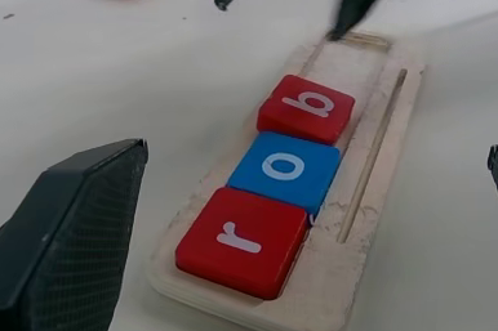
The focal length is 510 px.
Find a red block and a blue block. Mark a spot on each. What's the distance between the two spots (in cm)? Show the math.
Red block: pixel (241, 242), depth ≈ 16.4 cm
Blue block: pixel (290, 170), depth ≈ 19.1 cm
Gap across the image ≈ 2.6 cm
Depth gap = 19.1 - 16.4 = 2.7 cm
Distance = √(gap across the image² + depth gap²) = √(2.6² + 2.7²) = 3.7 cm
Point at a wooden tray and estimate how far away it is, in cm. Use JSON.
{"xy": [363, 67], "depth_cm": 26.7}
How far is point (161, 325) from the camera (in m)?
0.154
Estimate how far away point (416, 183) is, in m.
0.203
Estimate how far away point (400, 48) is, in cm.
28.2
